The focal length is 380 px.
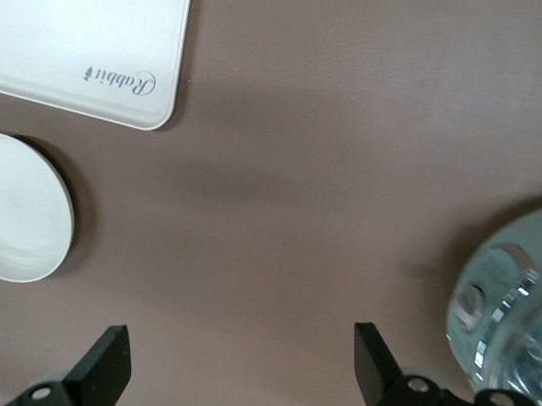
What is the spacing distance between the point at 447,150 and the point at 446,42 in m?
0.101

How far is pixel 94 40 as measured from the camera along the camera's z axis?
41.2cm

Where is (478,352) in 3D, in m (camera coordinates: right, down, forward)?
(0.169, 0.122, 0.314)

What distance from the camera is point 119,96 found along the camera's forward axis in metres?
0.424

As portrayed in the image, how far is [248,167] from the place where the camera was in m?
0.421

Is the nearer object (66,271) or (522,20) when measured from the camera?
(522,20)

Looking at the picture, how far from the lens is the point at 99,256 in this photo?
0.494m

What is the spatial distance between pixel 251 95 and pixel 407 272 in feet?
0.837

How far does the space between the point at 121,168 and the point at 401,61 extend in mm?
331

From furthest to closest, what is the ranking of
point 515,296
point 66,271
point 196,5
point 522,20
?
1. point 66,271
2. point 196,5
3. point 522,20
4. point 515,296

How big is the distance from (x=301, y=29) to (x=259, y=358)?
38.9 cm

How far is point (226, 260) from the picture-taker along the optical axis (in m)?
0.459

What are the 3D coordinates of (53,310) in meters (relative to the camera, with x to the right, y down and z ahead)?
(-0.306, 0.152, 0.535)

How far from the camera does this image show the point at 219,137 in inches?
16.47

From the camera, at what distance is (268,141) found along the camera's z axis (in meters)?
0.409

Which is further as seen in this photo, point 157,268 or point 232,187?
point 157,268

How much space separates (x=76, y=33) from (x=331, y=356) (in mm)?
476

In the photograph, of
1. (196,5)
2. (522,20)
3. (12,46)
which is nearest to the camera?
(522,20)

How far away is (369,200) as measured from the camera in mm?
406

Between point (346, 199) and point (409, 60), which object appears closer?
point (409, 60)

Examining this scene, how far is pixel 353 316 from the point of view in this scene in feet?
1.466

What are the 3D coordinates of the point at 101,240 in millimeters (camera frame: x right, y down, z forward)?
(-218, 49, 487)

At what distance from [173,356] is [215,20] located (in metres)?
0.421
